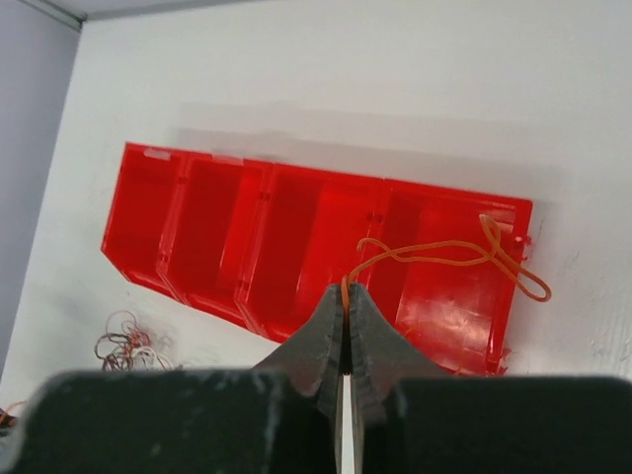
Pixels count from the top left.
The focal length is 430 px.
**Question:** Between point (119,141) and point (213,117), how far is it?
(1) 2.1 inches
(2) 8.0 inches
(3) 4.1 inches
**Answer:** 2

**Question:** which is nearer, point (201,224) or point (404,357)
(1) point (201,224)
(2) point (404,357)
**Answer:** 2

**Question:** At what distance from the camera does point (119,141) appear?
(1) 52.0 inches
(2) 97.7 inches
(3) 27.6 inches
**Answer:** 3

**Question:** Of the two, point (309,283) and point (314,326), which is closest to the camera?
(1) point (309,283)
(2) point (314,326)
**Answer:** 2

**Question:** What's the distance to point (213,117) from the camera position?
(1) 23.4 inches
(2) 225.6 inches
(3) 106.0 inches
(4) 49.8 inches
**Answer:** 1

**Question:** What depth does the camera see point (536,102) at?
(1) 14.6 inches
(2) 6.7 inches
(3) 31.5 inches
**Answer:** 1

